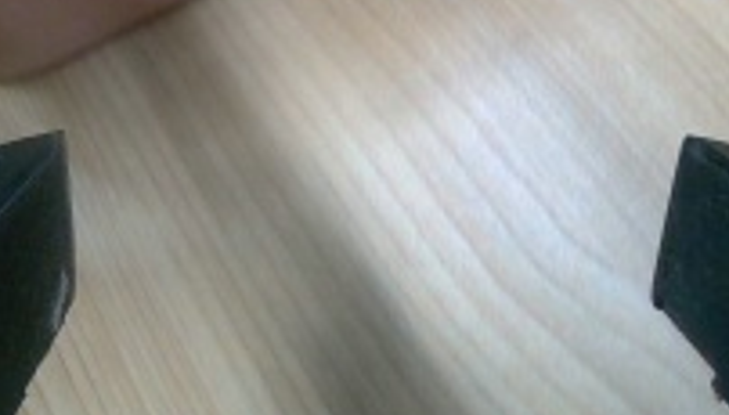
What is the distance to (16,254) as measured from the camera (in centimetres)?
7.6

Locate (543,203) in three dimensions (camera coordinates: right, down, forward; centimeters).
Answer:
(4.0, -0.1, 18.3)

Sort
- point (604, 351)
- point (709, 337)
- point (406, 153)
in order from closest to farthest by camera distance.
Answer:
1. point (709, 337)
2. point (604, 351)
3. point (406, 153)

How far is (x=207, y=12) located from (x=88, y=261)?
0.078 meters

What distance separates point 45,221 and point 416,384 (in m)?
0.103

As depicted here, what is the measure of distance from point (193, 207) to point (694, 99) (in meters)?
0.122

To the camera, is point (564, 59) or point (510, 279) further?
point (564, 59)

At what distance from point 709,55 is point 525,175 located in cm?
5.6

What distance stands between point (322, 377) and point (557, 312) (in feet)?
0.169

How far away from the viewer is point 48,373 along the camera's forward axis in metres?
0.176

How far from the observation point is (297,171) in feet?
0.631

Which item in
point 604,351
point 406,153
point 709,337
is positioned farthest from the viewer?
point 406,153

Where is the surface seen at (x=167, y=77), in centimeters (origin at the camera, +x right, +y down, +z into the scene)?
(-5.4, -3.5, 20.8)

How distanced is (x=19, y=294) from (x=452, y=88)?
14.0 centimetres

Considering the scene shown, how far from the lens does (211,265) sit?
0.183 metres

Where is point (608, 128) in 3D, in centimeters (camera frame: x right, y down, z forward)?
(5.7, -1.9, 19.0)

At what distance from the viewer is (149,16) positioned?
0.212m

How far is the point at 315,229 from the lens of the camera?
0.608ft

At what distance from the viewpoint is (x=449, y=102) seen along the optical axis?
19.7cm

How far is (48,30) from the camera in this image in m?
0.196

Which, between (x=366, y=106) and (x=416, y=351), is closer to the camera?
(x=416, y=351)

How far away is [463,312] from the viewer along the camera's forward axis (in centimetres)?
17.4
